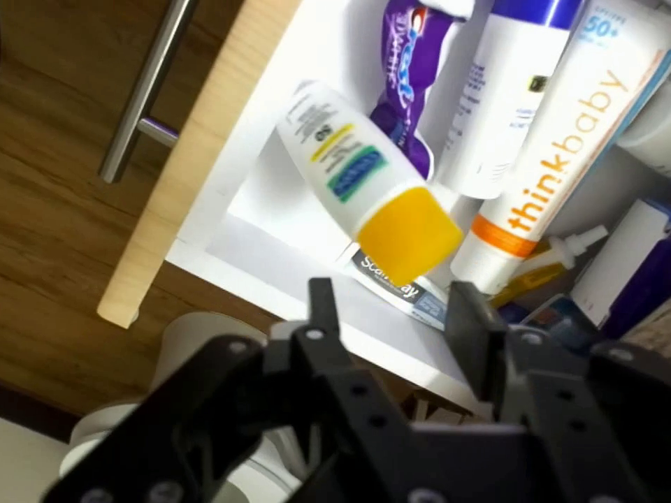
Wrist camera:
Prompt: The surface at <477, 300> further away than the yellow cap located at <409, 235>?
Response: No

Prompt: The surface at <280, 289> further away than the surface at <491, 85>?
Response: Yes

Prompt: The purple toothpaste tube located at <410, 63> further away than the surface at <623, 205>?
Response: No

Prompt: how far between the yellow cap located at <409, 235> and the purple toothpaste tube located at <410, 63>
[centimetres] Leave out the unit.
Response: 9.0

Prompt: camera to the surface at <120, 135> distance pls
[centimetres] Leave out the unit.
Response: 24.8

Prompt: I need to know: is the surface at <486, 60> over 18 centimetres from the camera?
Response: Yes

Prompt: From the surface at <491, 85>, how far is the surface at <280, 289>? [centimetres] Leave out the unit.
Response: 15.4

